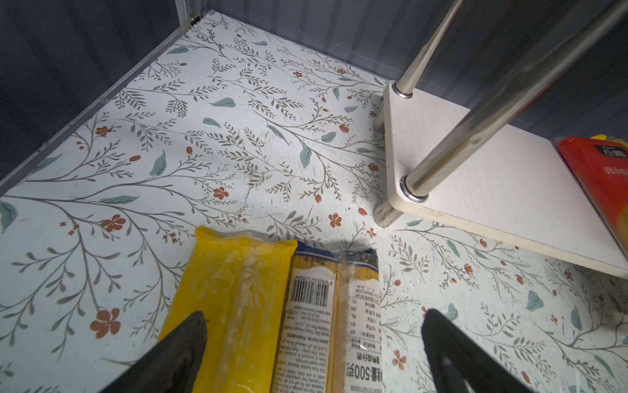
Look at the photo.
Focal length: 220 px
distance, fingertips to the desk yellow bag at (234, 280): 100 millimeters
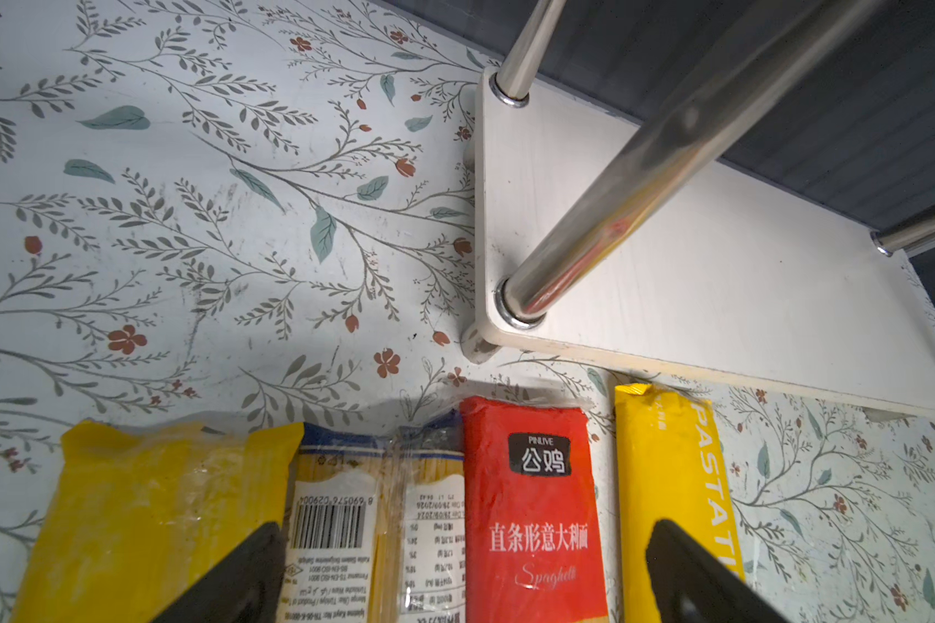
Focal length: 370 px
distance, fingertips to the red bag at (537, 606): 115 millimeters
